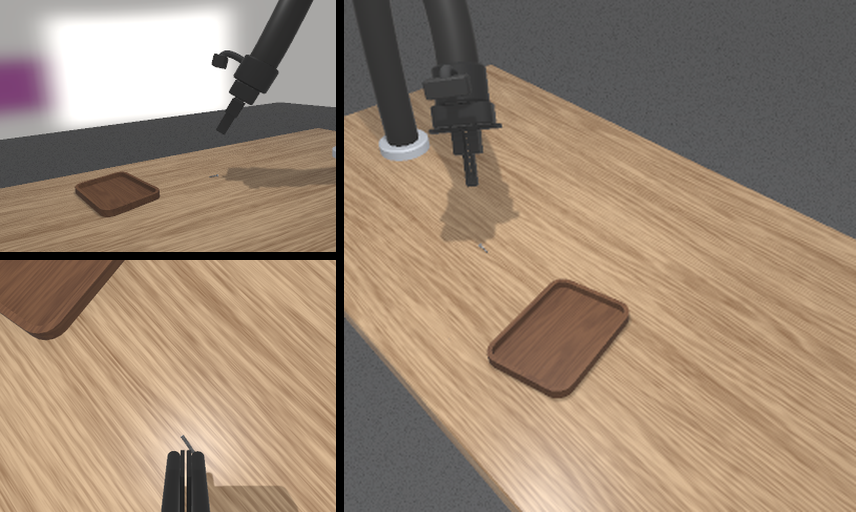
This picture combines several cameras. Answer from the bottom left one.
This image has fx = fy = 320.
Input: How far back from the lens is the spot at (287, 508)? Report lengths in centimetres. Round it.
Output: Approximately 21 centimetres
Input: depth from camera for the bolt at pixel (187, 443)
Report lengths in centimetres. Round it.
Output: Approximately 23 centimetres
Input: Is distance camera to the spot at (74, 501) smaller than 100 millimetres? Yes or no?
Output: No
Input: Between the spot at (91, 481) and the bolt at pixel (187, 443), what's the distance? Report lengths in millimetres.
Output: Approximately 73 millimetres
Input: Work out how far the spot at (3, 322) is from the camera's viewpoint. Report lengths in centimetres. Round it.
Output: Approximately 27 centimetres
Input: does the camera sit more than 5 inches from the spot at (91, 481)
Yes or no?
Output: Yes
